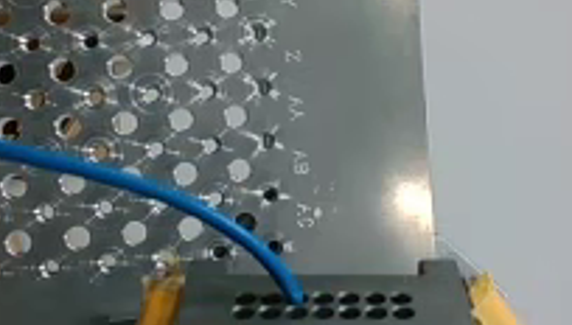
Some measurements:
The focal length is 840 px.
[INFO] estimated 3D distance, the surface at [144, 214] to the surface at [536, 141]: 16.1cm.
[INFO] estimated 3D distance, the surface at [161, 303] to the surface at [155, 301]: 0.1cm.
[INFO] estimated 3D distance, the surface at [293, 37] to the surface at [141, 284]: 10.6cm.
